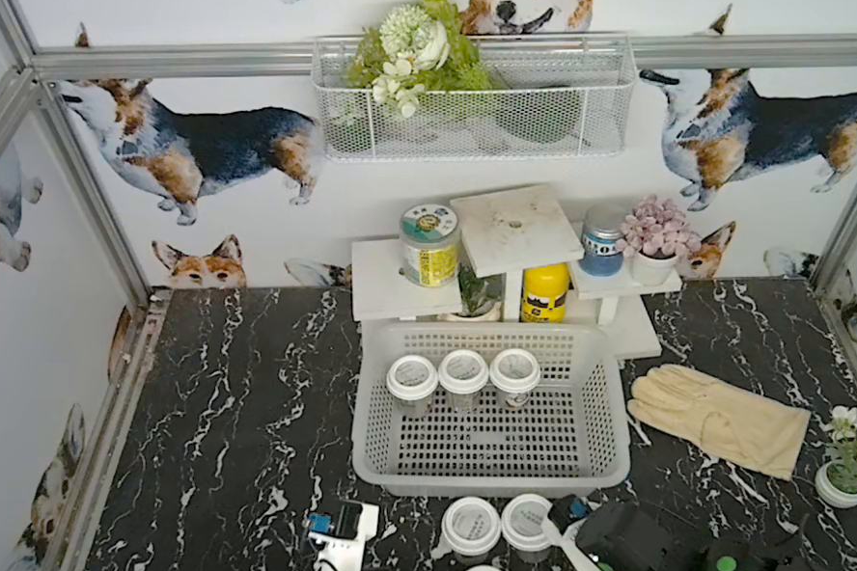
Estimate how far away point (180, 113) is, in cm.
102.5
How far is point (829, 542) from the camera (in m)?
0.941
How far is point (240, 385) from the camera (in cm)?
111.9
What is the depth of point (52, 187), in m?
1.018
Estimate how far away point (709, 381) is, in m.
1.101
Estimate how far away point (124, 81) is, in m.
0.977
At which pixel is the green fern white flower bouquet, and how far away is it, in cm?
(416, 51), 80.2 cm
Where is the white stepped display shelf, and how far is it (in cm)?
(503, 234), 98.7 cm
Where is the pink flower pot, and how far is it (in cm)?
(653, 234), 94.3 cm
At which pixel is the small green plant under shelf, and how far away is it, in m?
(480, 294), 1.119 m
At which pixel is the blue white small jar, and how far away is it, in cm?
(601, 255), 99.8 cm
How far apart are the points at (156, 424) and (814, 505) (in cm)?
93.7
